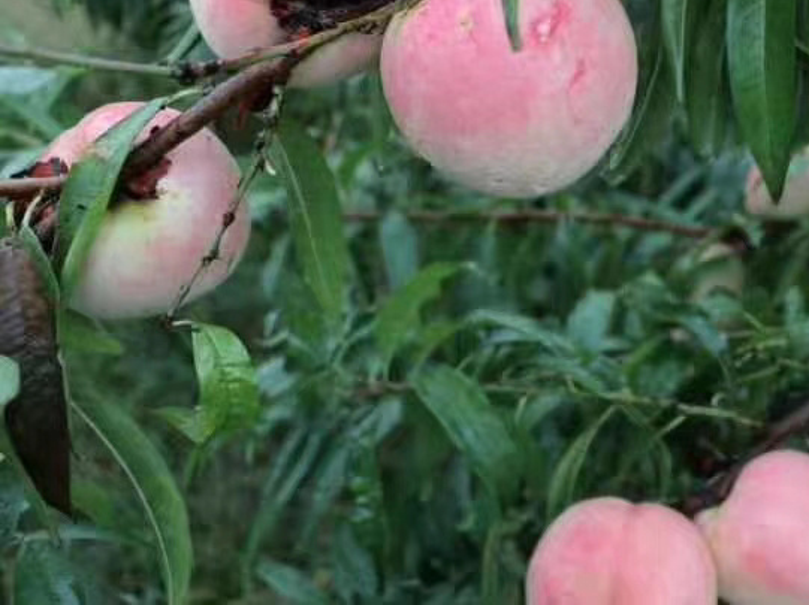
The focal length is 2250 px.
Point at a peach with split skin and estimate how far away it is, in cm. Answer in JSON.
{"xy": [507, 85], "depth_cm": 62.2}
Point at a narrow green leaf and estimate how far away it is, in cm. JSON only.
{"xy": [766, 64], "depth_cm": 69.5}
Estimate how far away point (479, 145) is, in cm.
62.9
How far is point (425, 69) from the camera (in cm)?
62.3
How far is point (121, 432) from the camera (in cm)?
68.6
